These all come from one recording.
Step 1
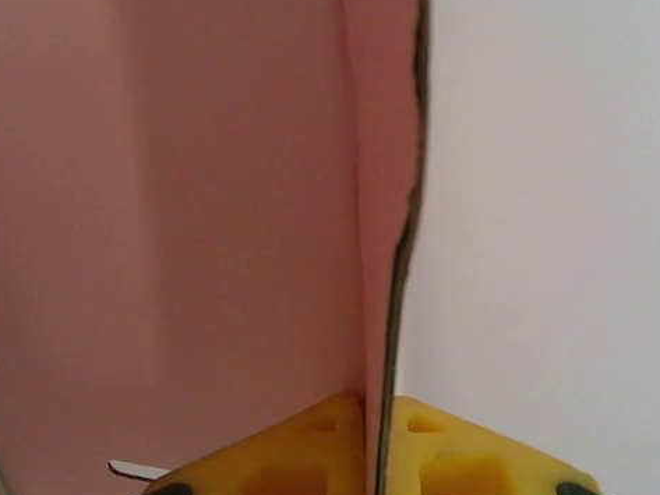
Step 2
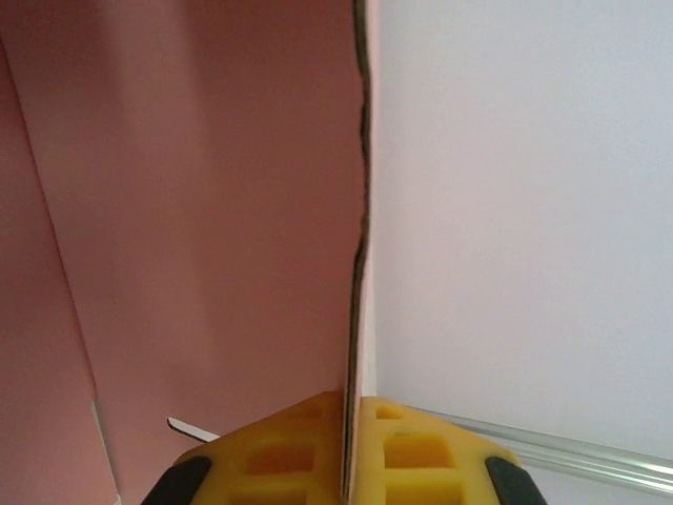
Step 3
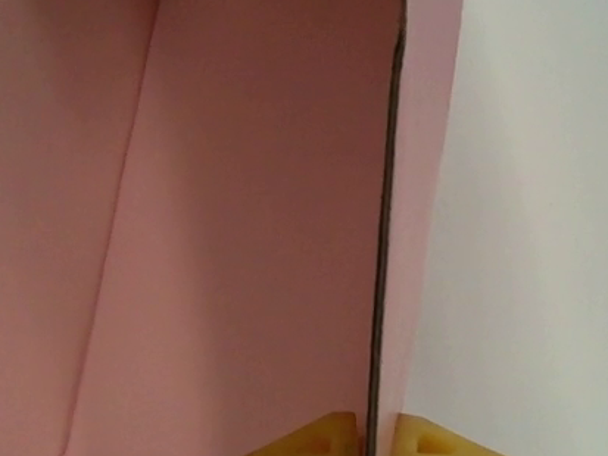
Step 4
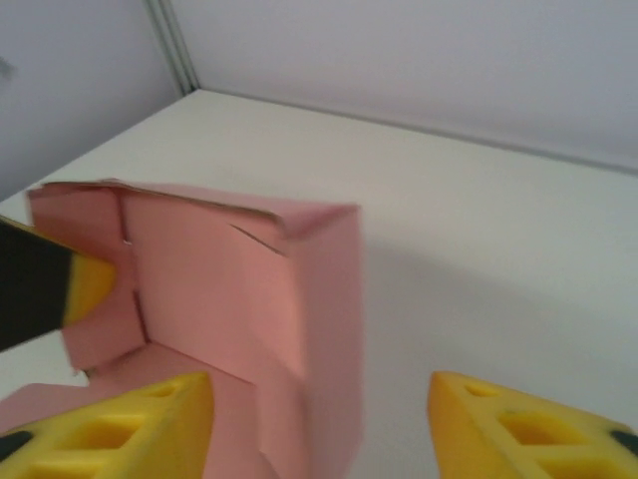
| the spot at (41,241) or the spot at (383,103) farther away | The spot at (383,103). |
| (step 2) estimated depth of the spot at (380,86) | 44.4 cm. |
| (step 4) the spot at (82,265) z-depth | 18.3 cm. |
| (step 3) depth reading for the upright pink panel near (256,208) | 15.6 cm. |
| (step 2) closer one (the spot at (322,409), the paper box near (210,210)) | The spot at (322,409). |
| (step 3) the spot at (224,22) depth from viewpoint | 17.5 cm. |
